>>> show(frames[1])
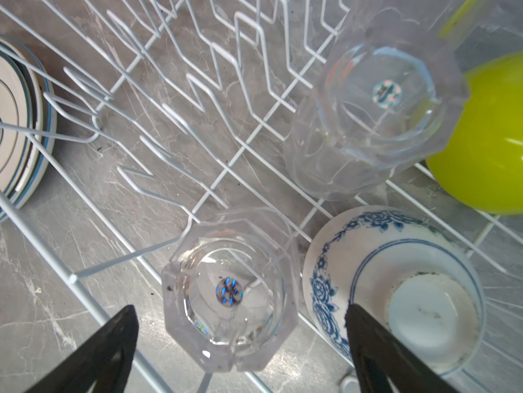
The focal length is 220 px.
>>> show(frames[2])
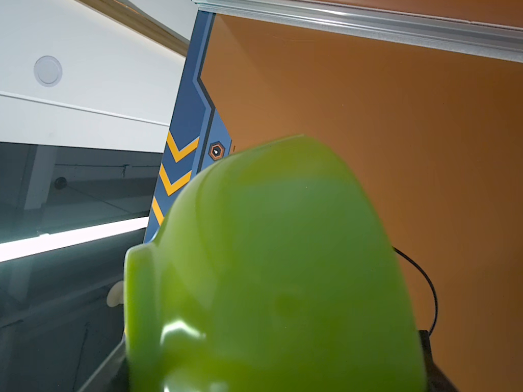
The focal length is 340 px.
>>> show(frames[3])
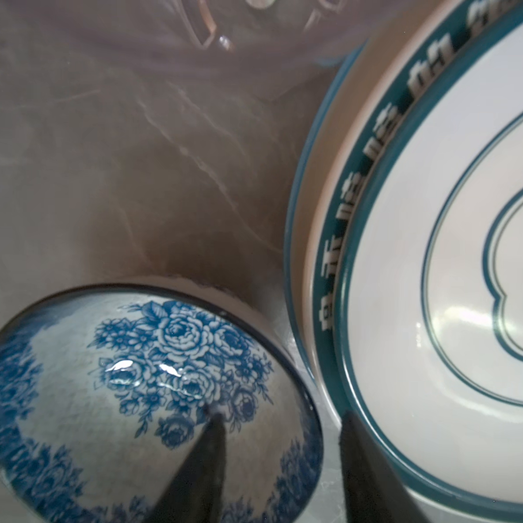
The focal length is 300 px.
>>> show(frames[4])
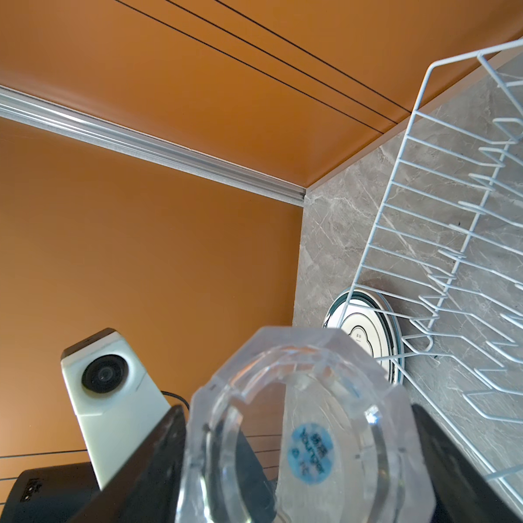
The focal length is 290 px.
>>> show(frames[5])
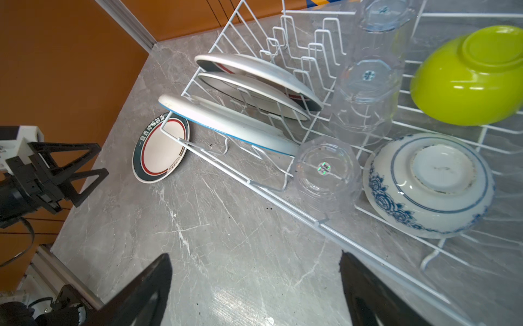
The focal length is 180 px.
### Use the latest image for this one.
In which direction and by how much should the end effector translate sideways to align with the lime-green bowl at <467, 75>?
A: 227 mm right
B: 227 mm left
A

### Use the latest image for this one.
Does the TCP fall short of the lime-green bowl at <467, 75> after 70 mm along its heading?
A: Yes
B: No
A

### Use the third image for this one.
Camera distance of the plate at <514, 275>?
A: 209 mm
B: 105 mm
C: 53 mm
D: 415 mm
B

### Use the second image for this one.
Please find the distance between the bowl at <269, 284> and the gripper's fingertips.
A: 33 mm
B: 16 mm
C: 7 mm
A

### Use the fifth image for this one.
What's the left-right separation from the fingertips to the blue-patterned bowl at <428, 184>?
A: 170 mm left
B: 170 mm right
B

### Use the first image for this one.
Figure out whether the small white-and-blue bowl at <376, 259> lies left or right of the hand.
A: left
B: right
B

